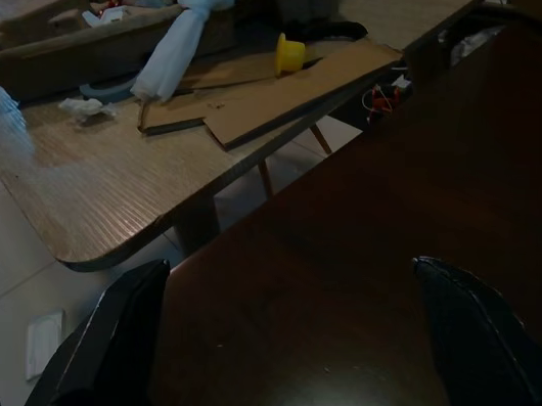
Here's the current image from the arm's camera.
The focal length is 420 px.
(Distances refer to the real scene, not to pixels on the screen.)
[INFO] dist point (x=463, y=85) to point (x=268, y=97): 14.3 cm
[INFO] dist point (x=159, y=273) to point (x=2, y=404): 121.0 cm
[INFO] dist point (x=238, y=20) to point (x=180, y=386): 30.8 cm
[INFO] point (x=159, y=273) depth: 9.9 cm
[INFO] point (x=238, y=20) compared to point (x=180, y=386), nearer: point (x=180, y=386)
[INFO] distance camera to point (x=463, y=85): 30.6 cm
